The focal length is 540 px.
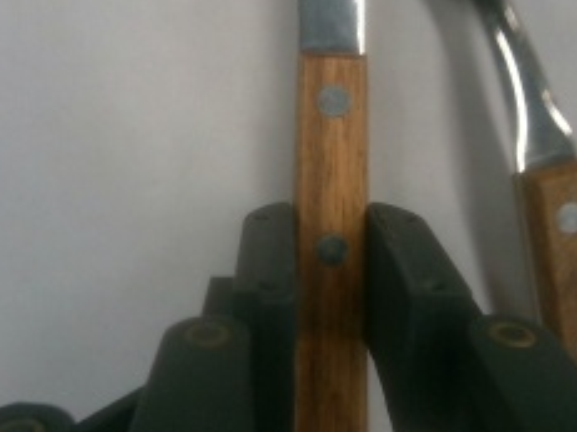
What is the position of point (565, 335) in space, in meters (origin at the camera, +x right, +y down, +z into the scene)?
(0.050, 0.022, 0.099)

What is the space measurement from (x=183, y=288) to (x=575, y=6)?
11.3cm

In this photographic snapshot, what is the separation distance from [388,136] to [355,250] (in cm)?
4.3

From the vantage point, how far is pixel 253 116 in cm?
12.1

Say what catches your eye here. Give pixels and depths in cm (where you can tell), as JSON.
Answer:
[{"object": "knife", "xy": [328, 161], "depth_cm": 9.1}, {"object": "fork", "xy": [540, 161]}, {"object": "white table", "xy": [3, 98], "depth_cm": 11.5}]

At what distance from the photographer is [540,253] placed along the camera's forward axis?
107 mm

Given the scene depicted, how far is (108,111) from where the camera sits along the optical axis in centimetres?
11.7

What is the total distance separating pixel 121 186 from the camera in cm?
11.7

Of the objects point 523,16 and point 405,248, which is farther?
point 523,16

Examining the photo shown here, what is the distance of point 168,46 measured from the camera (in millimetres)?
119

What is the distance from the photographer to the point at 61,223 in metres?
0.116

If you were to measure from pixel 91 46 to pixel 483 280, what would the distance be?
0.102m

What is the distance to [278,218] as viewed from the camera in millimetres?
94

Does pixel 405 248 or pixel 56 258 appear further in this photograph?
pixel 56 258

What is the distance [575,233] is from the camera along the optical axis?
0.349 feet

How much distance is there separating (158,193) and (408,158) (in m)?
0.057

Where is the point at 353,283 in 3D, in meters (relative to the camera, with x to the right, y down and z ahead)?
(0.011, 0.011, 0.089)
